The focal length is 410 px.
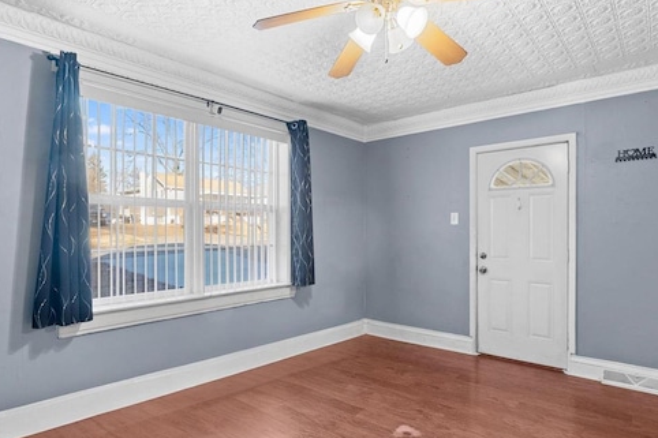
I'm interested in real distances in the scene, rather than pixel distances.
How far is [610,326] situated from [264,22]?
11.5 feet

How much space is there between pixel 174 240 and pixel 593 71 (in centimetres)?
366

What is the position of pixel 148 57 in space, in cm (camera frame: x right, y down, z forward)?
(-130, -116, 318)

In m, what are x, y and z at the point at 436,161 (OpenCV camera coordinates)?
(1.19, -0.63, 4.54)

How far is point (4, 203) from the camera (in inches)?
104

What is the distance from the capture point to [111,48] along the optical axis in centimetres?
301

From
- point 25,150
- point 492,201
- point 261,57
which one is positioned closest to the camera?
point 25,150

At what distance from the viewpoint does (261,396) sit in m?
3.16

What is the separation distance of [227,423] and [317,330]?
6.04 ft

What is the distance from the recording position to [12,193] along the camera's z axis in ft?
8.73

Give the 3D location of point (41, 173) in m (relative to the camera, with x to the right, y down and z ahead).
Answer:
(-1.81, -0.28, 2.78)

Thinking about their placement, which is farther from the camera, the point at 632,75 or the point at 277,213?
the point at 277,213

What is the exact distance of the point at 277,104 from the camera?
4.12 meters

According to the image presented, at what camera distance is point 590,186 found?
349cm

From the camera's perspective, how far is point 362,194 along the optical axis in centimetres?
515

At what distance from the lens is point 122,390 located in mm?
3006

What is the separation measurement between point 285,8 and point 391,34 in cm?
67

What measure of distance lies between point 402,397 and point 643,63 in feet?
10.3

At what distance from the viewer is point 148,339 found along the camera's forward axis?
10.4 ft

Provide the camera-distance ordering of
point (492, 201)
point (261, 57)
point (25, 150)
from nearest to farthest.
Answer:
point (25, 150)
point (261, 57)
point (492, 201)

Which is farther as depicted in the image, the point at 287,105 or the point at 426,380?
the point at 287,105

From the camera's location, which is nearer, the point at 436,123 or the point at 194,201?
the point at 194,201

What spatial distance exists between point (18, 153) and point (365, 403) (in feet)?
9.19
